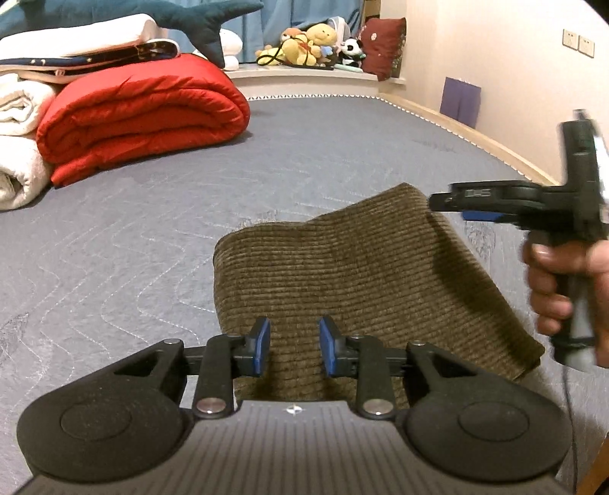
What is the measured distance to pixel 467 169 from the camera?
691 mm

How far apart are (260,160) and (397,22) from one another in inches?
48.50

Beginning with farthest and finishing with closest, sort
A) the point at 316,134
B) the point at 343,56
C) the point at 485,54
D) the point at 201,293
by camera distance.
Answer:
the point at 343,56 → the point at 485,54 → the point at 316,134 → the point at 201,293

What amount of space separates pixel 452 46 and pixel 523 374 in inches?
68.49

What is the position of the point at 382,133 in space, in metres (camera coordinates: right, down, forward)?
(0.287, -0.409, 0.849)

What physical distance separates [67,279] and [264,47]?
181.6 cm

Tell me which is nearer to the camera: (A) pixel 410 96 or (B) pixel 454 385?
(B) pixel 454 385

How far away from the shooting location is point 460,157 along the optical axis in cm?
76.4

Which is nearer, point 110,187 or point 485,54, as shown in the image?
point 110,187

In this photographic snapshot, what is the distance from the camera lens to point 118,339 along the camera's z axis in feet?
0.904

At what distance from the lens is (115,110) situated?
512mm

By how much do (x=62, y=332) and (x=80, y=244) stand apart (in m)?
0.192

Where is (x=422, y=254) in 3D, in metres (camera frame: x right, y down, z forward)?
(0.142, -0.004, 0.297)

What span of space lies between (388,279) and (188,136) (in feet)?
2.085

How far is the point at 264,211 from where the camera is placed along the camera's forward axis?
18.59 inches

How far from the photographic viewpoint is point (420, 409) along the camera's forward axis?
57 millimetres

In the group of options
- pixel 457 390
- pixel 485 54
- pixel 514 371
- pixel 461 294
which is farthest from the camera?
pixel 485 54

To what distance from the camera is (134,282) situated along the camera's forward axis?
0.342 metres

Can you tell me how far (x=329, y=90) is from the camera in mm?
1260

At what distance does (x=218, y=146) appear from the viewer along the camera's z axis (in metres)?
0.708

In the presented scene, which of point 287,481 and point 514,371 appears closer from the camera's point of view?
point 287,481

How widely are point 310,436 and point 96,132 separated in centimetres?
78.5

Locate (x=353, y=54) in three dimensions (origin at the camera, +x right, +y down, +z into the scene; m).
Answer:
(0.324, -1.143, 1.282)
